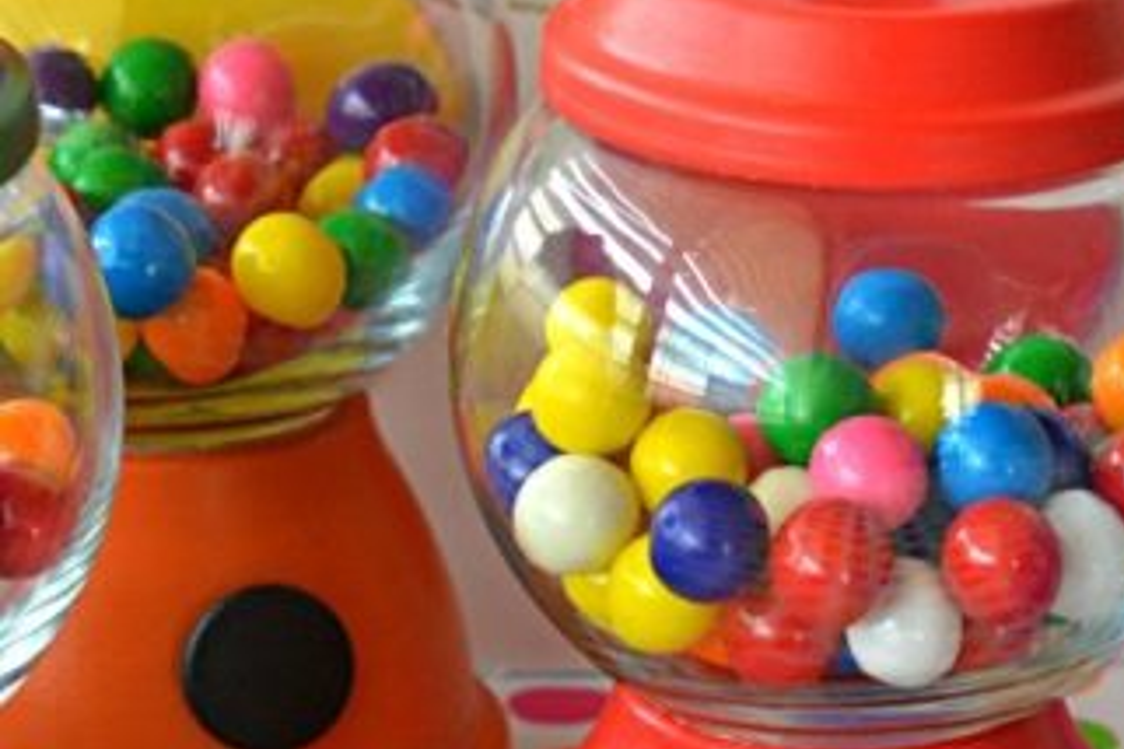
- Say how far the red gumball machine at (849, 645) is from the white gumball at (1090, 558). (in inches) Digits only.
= 1.4
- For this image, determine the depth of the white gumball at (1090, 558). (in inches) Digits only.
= 33.9
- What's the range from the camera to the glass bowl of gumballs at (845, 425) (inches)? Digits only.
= 33.3
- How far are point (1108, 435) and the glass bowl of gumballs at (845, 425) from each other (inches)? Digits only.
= 1.6
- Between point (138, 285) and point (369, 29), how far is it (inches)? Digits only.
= 2.7
